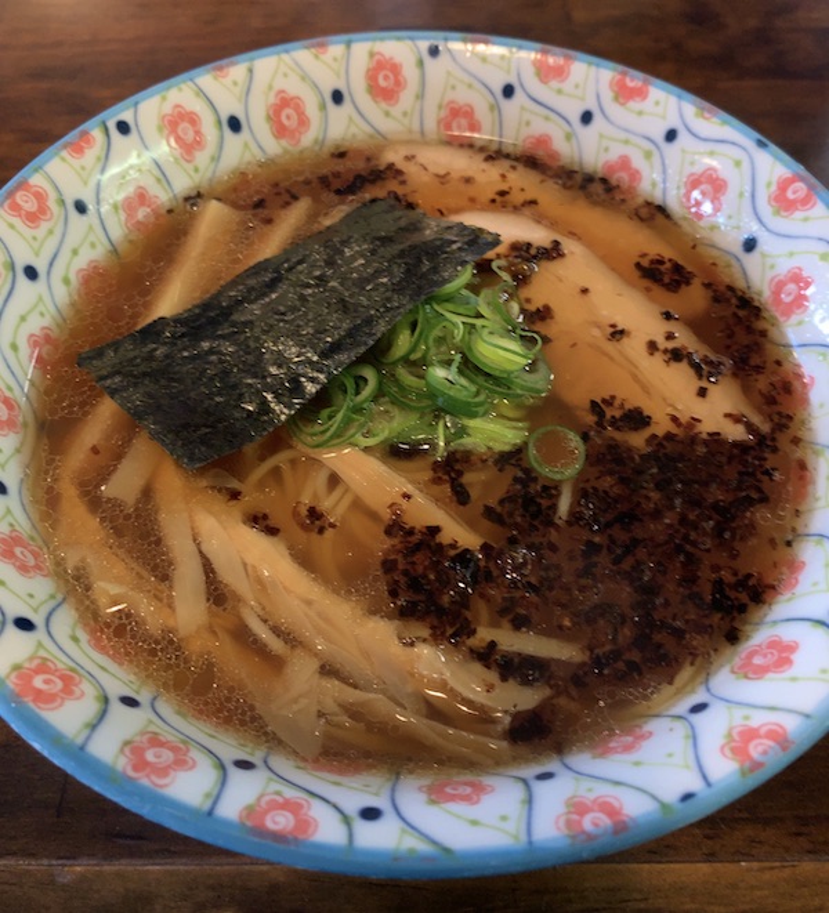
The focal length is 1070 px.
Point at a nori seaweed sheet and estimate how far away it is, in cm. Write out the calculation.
Position in the image: (281, 328)
Edges: (131, 415), (475, 228)
Apparent span = √((475 − 131)² + (415 − 228)²) = 392 px
Physical span ≈ 8.1 cm
Distance = focal length × physical span / apparent span = 1070 × 8.1 / 392 = 22.1 cm
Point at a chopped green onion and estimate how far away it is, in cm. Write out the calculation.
Position in the image: (445, 380)
Edges: (290, 421), (545, 361)
Apparent span = √((545 − 290)² + (421 − 361)²) = 262 px
Physical span ≈ 5.6 cm
Distance = focal length × physical span / apparent span = 1070 × 5.6 / 262 = 22.9 cm
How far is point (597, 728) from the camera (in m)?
0.197
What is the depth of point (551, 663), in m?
0.206
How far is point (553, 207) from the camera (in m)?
0.271
